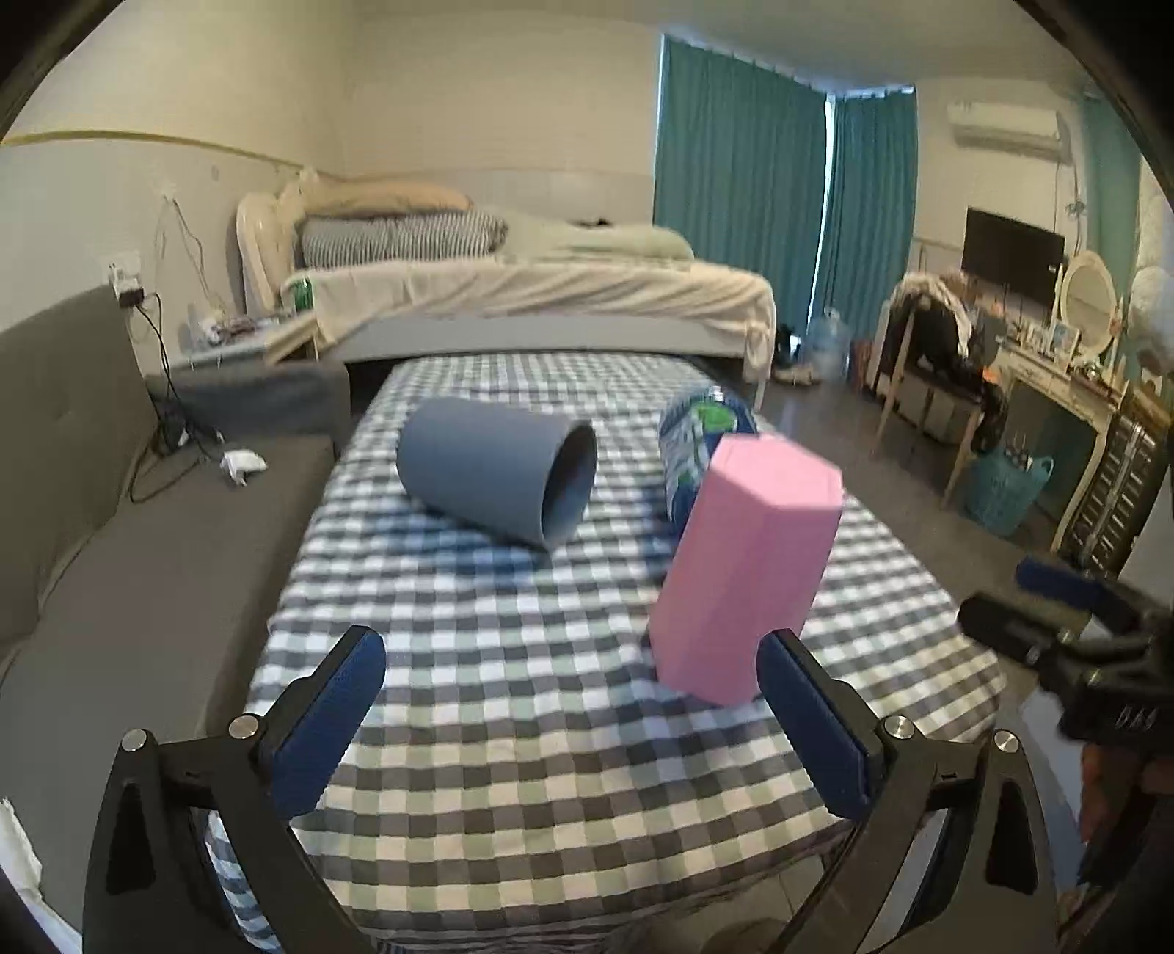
If the grey cup at (x=499, y=478) and the pink hexagonal cup at (x=745, y=569) exchange spots in this image, where does the grey cup at (x=499, y=478) sit relative to the pink hexagonal cup at (x=745, y=569), right or left?
Answer: right
If the gripper always grabs whichever remaining object is closest to the camera, would it grab the grey cup at (x=499, y=478) earlier than the pink hexagonal cup at (x=745, y=569)?
Answer: no
If the grey cup at (x=499, y=478) is handed over to where the pink hexagonal cup at (x=745, y=569) sits, which way does it travel in the image, right or left?
Answer: right
In a depth map from this camera where larger values mean farther, would the grey cup at (x=499, y=478) have a larger value than the pink hexagonal cup at (x=745, y=569)?
Answer: yes
